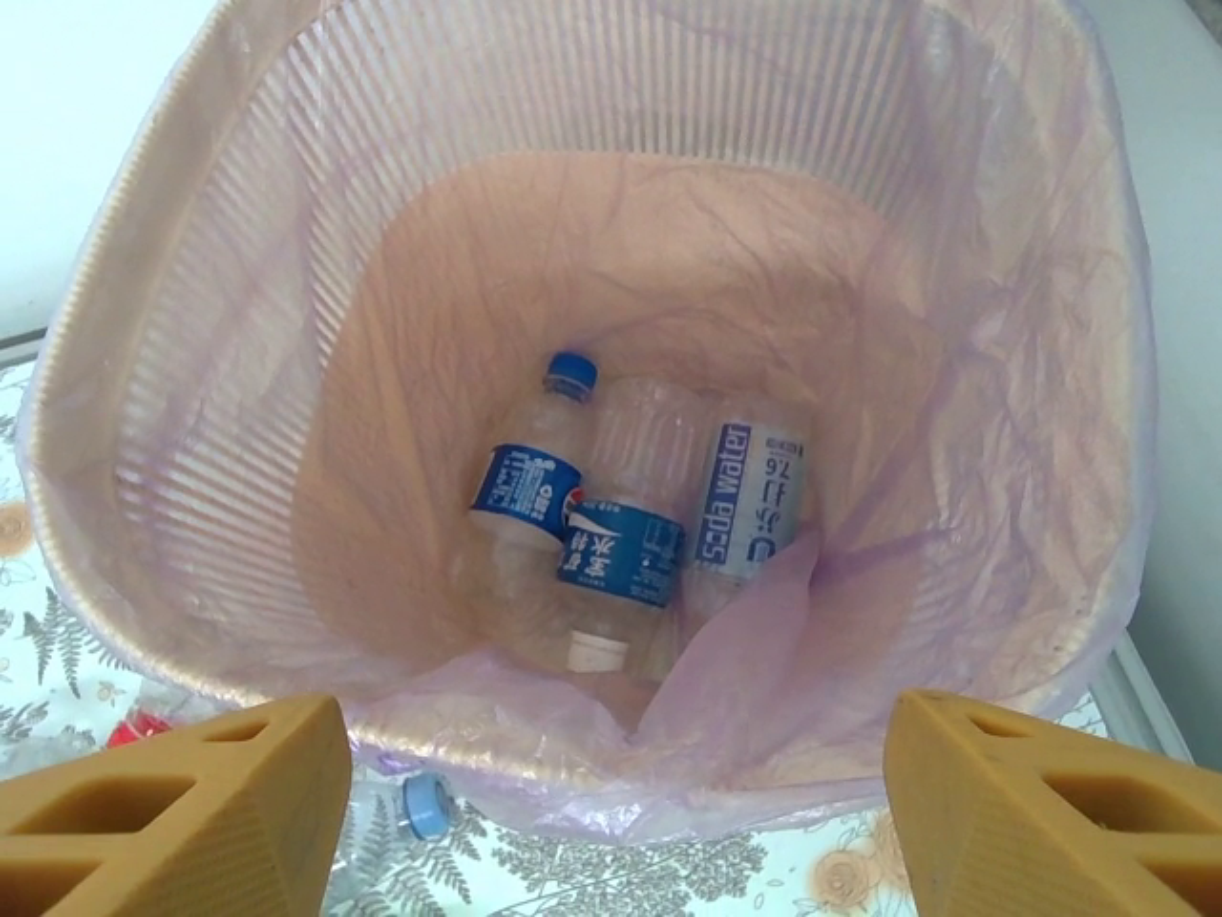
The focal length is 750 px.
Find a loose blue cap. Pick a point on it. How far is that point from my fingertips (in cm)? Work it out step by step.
Where the fingertips would meet: pixel (617, 731), depth ≈ 9.4 cm
Loose blue cap: pixel (424, 805), depth ≈ 38.4 cm
Forward = object depth - fingertip depth = 38.4 - 9.4 = 29.0 cm
Right of the fingertips ≈ -9.7 cm
Down from the fingertips ≈ 14.5 cm
Distance = √(forward² + right² + down²) = √(29.0² + (-9.7)² + 14.5²) = 33.8 cm
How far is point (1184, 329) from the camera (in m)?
0.449
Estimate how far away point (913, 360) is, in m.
0.270
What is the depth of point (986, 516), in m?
0.191
